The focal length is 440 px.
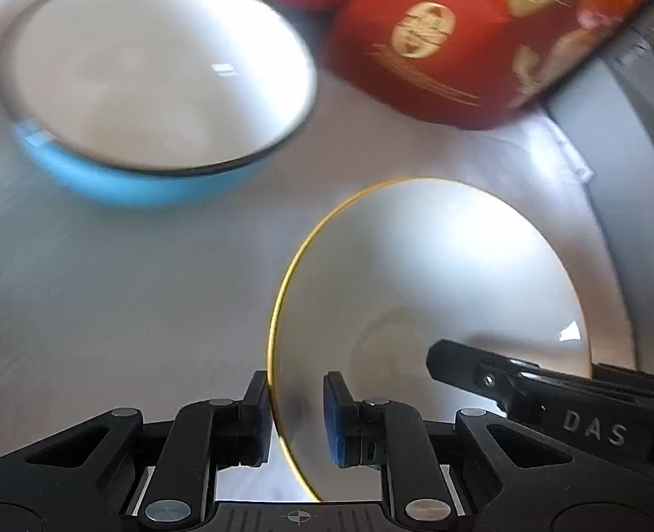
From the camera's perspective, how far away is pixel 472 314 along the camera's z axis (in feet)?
0.643

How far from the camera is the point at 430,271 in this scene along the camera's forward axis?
19.1cm

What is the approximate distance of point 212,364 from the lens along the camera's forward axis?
18.9 cm

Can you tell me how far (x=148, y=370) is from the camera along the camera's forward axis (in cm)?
17.6

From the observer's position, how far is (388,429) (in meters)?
0.088

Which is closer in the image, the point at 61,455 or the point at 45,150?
the point at 61,455

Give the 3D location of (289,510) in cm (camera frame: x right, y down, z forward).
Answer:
(-0.5, 3.7, 5.9)

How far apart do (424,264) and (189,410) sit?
4.97 inches

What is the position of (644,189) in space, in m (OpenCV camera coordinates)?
(0.270, -0.065, 0.297)

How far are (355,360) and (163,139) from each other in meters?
0.154

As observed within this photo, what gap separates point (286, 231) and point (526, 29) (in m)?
0.211

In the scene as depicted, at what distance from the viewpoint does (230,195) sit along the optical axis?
23.0 centimetres

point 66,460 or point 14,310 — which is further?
point 14,310

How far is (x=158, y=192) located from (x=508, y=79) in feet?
0.894

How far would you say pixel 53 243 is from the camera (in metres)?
0.177

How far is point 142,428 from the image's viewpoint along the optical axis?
0.086m

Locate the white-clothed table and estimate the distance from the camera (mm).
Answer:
[118, 299], 182 mm

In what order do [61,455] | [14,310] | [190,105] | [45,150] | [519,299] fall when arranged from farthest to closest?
[190,105], [519,299], [14,310], [45,150], [61,455]
